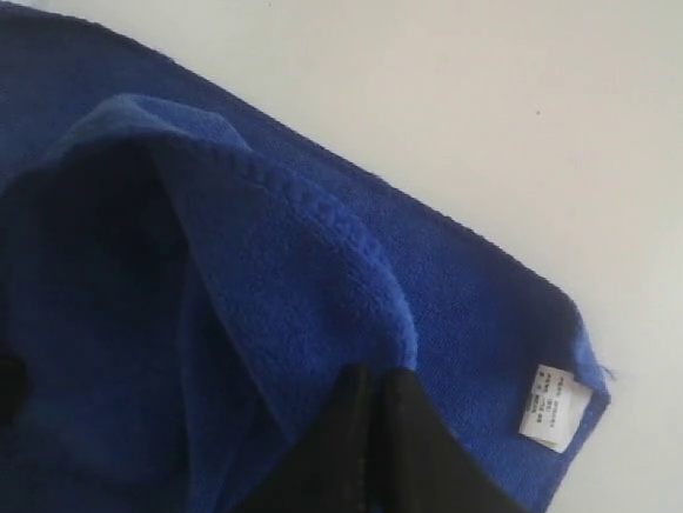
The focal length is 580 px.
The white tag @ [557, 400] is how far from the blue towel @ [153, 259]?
Just about 14.7 centimetres.
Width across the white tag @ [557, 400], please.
I'd put it at 1.9 centimetres.
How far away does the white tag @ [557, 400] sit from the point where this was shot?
Close to 20.0 centimetres.
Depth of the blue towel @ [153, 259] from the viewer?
It's 20.1 centimetres away.
